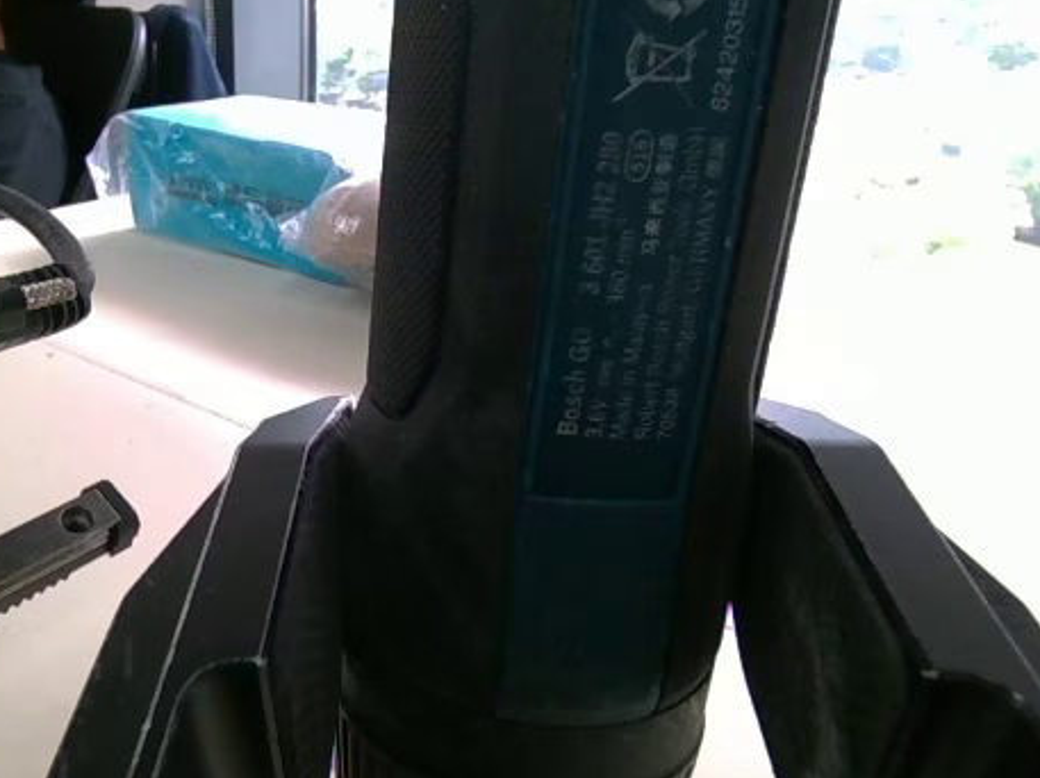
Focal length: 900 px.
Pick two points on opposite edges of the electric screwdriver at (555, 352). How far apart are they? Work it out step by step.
Physical size: about 3.2 cm
Opposite edges: (372, 333), (759, 375)
Apparent size = sqrt((759 - 372)^2 + (375 - 333)^2) = 389 px
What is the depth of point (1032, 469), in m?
0.387
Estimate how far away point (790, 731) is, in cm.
7.1
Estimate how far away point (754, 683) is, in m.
0.079
